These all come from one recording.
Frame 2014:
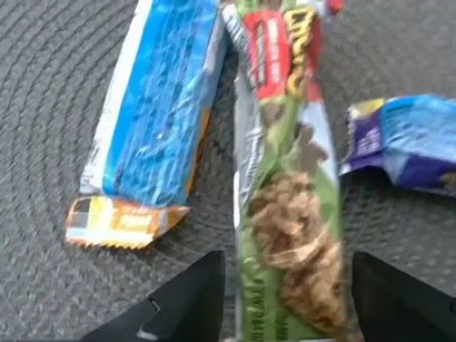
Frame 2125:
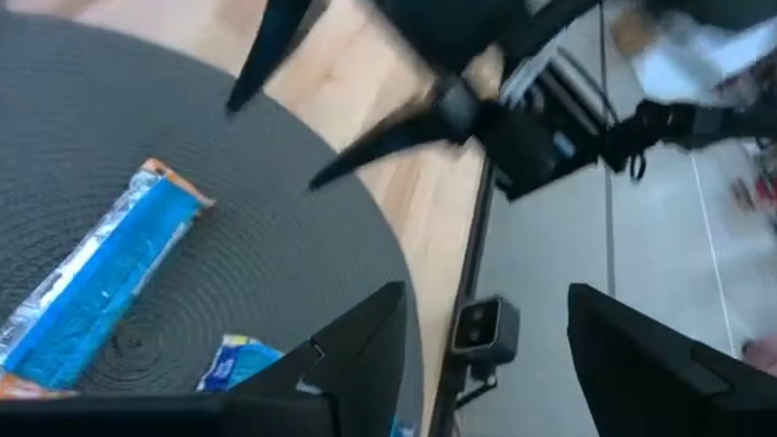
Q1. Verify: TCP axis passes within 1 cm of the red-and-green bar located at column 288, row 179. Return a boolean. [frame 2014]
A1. false

